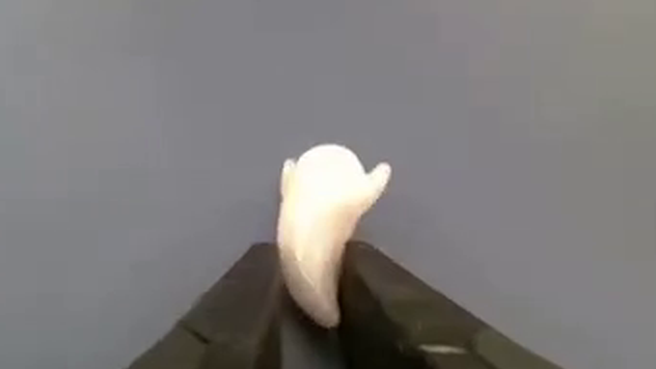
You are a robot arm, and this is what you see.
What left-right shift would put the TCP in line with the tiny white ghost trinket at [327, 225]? right by 0.3 cm
